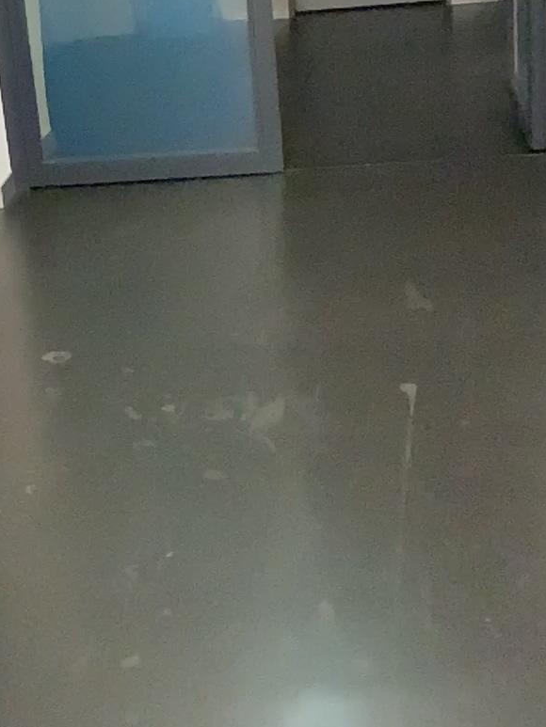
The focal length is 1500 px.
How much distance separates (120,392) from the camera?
12.6 feet

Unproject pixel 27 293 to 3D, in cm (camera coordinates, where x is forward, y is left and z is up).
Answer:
(453, 75, 21)

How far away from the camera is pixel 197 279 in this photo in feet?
14.9

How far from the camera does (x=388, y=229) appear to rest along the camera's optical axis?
15.9 feet

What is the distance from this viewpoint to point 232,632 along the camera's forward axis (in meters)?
2.82

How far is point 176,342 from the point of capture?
410 centimetres

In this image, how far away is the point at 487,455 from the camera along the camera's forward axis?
3370 mm

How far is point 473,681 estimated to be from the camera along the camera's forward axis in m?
2.64

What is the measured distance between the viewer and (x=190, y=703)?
2.63m

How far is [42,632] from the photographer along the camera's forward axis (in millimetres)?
2848
